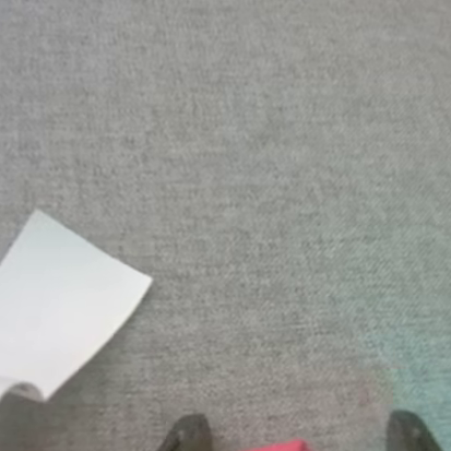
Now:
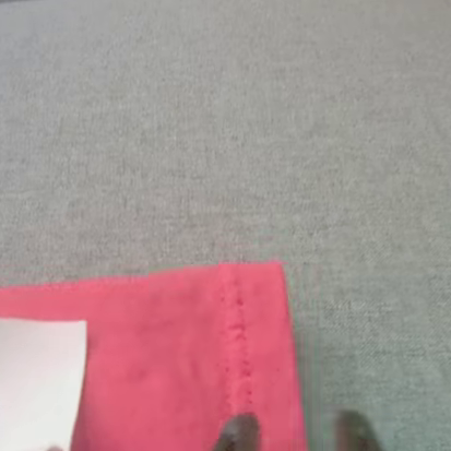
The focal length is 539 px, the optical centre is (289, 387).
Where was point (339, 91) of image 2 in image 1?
[300, 59]
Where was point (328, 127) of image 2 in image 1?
[289, 128]
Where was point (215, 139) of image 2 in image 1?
[94, 142]
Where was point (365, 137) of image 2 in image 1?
[349, 150]
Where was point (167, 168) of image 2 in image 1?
[3, 204]
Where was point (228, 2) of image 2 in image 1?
out of view
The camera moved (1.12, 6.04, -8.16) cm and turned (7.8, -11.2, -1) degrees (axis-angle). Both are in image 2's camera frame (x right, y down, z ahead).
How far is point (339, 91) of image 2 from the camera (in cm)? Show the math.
In image 1: (300, 59)
Lens distortion: small
Without the rotation = (300, 59) rotated by (-7.8, 11.2, 1) degrees = (408, 147)
Shift in x = 408 - 339 = 69 px
Pixels from centre = 408 - 289 = 119 px
Depth = (focal length × move right - pixels from centre × move ahead) / shift = (539 × 1.12 - 119 × (-8.16)) / 69 = (603.68 - (-971.04)) / 69 = 1574.72 / 69 = 22.8 cm
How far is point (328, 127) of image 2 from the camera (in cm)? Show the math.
In image 1: (289, 128)
Lens distortion: small
Without the rotation = (289, 128) rotated by (-7.8, 11.2, 1) degrees = (397, 210)
Shift in y = 210 - 127 = 83 px
Pixels from centre = 210 - 387 = -177 px
Depth = (focal length × move down - pixels from centre × move ahead) / shift = (539 × 6.04 - (-177) × (-8.16)) / 83 = (3255.56 - 1444.32) / 83 = 1811.24 / 83 = 21.8 cm
